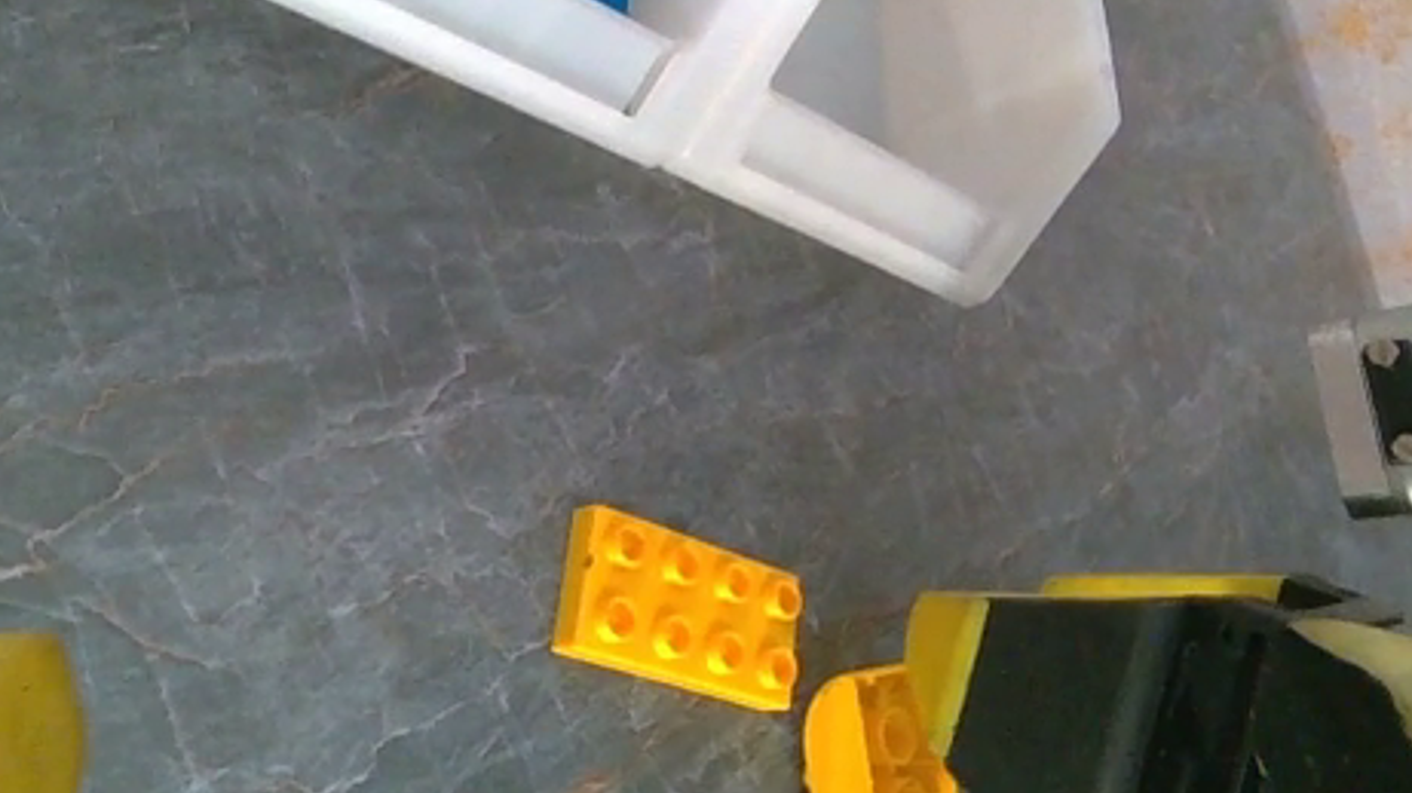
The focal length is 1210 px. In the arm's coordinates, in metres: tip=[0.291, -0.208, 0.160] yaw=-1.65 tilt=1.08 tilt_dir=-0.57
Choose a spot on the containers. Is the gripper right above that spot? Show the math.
Containers: pixel (996, 166)
Where the gripper would land: (69, 752)
Offset right in the picture: about 0.214 m
Offset up in the picture: about 0.163 m
Picture right, in the arm's axes = (cos(yaw), sin(yaw)) = (cos(-1.65), sin(-1.65)) = (-0.079, -0.997)
Picture up, in the arm's axes = (-sin(yaw), cos(yaw)) = (0.997, -0.079)
Move = offset right * picture right + offset up * picture up = 0.214 * (-0.079, -0.997) + 0.163 * (0.997, -0.079) = (0.146, -0.226) m
Target = tip + move = (0.291, -0.208) + (0.146, -0.226) = (0.437, -0.434) m
Distance to move = sqrt(0.146^2 + (-0.226)^2) = 0.269 m
Lined up (within 0.02 m)? 0.269 >= 0.02, so no
